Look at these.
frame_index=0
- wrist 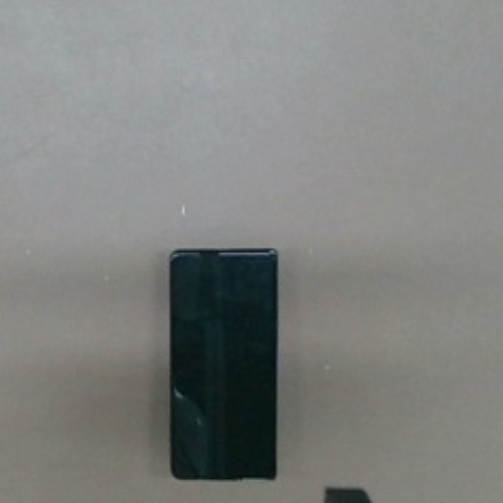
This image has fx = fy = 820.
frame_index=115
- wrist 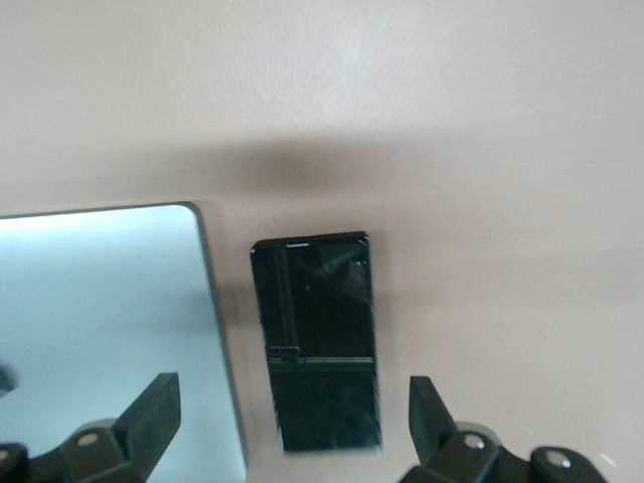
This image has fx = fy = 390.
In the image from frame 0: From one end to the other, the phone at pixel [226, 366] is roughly 156 mm.
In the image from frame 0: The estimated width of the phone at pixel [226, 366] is 70 mm.
